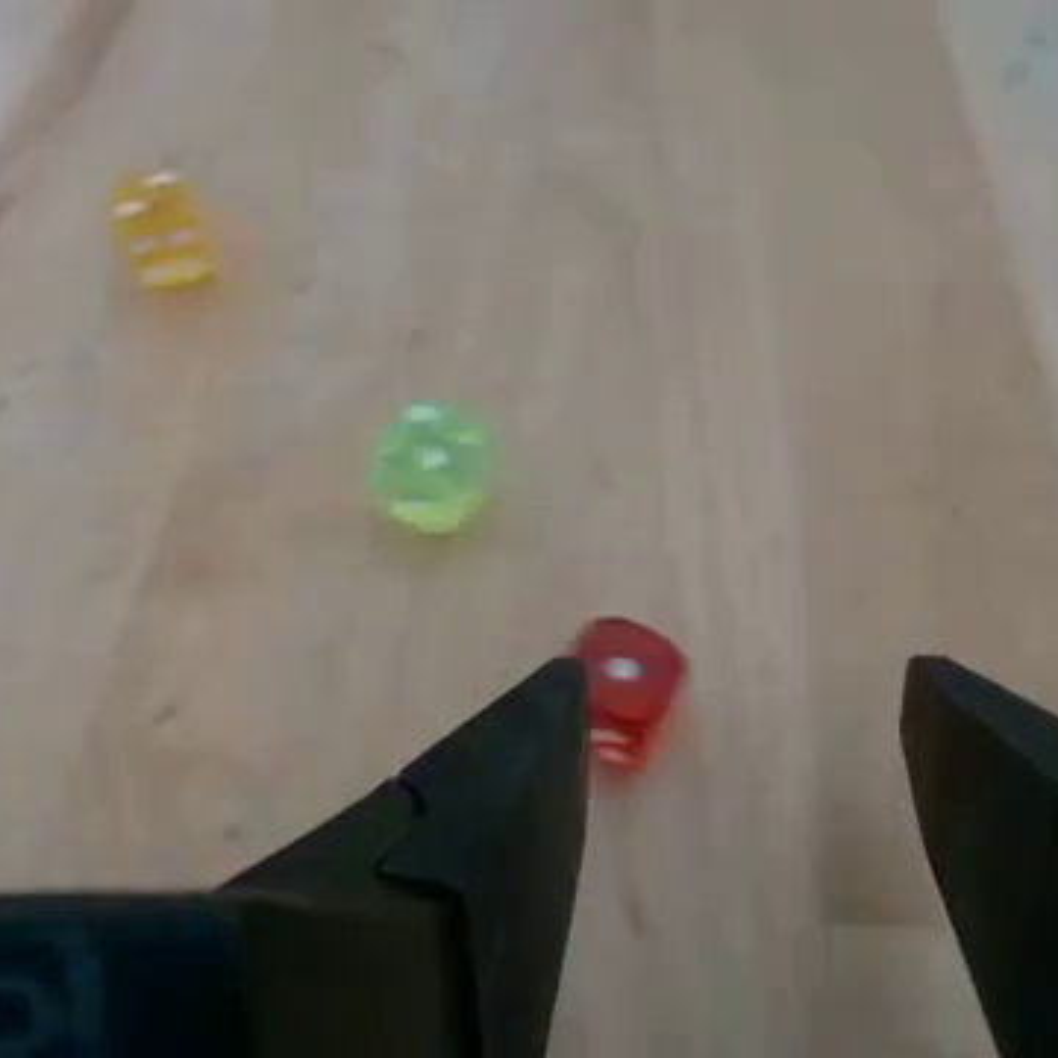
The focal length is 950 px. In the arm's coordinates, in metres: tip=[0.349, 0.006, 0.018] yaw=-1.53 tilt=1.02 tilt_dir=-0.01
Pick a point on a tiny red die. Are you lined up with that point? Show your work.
Tiny red die: at (633, 706)
Where the gripper would land if lowered straight down: (722, 755)
Error right in the image: about -0.012 m
Error up in the image: about 0.002 m
Image right, in the arm's axes = (cos(yaw), sin(yaw)) = (cos(-1.53), sin(-1.53)) = (0.041, -0.999)
Image up, in the arm's axes = (-sin(yaw), cos(yaw)) = (0.999, 0.041)
Move = error right * image right + error up * image up = -0.012 * (0.041, -0.999) + 0.002 * (0.999, 0.041) = (0.002, 0.012) m
New position = tip + move = (0.349, 0.006) + (0.002, 0.012) = (0.351, 0.018) m
Length of the move = sqrt(0.002^2 + 0.012^2) = 0.012 m
Lined up (within 0.02 m)? 0.012 < 0.02, so yes
